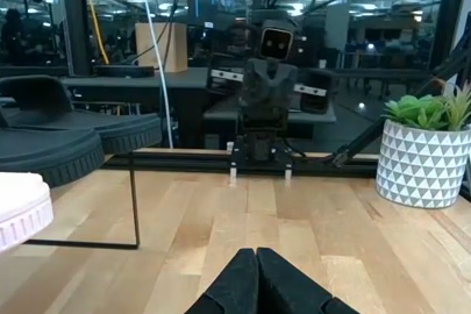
Please compute the straight-line distance between the potted plant near <428, 131> and the black slide near <43, 112>. Give it in mm. Leave out the unit.
551
What is the true length of the potted plant near <428, 131>, not its size in pixels? Give it in mm. Leave out the unit.
185
Which lies at the greater depth: the potted plant near <428, 131> or the black slide near <43, 112>?
potted plant
